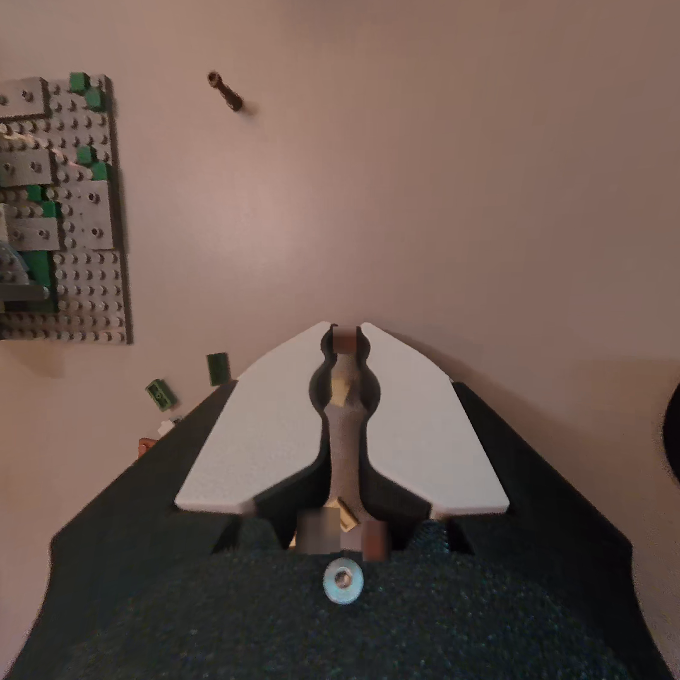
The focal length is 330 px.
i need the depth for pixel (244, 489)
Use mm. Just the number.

65

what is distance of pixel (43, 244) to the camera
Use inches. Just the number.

7.0

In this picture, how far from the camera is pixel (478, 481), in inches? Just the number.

2.6

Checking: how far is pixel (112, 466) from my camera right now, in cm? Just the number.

19.3

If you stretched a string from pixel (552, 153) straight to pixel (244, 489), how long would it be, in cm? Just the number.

15.8

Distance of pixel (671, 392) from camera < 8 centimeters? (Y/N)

N.

